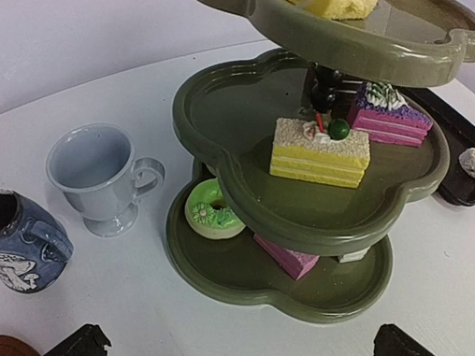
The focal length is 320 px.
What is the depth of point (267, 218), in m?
0.189
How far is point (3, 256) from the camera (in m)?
0.228
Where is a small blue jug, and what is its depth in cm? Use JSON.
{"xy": [27, 245], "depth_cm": 23.9}
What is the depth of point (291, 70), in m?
0.327
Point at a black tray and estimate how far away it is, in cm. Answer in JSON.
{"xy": [459, 189], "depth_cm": 41.8}
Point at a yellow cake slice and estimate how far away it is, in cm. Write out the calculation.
Pixel: (335, 163)
Edges: (273, 145), (369, 161)
Span in the image = √((369 - 273)² + (161 - 145)²) = 97 px
Real span ≈ 6.5 cm
Depth = focal length × real span / span in the image = 320 × 6.5 / 97 = 21.4 cm
